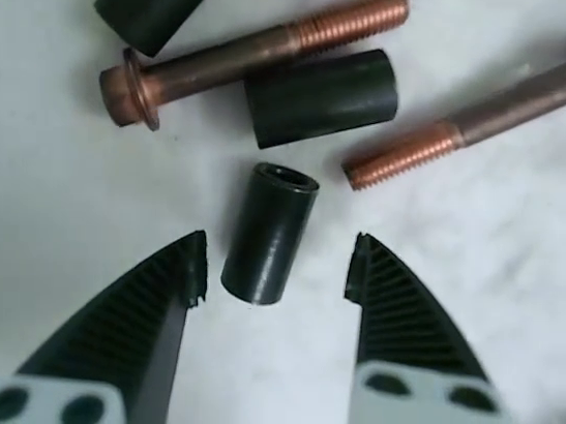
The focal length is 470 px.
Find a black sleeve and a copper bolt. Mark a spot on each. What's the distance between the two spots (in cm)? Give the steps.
Black sleeve: pixel (268, 233), depth ≈ 12.6 cm
Copper bolt: pixel (245, 56), depth ≈ 11.7 cm
Gap across the image ≈ 4.6 cm
Depth gap = 12.6 - 11.7 = 0.9 cm
Distance = √(gap across the image² + depth gap²) = √(4.6² + 0.9²) = 4.7 cm
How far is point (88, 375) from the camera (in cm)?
8.1
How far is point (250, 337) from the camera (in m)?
0.152
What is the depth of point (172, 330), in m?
0.103
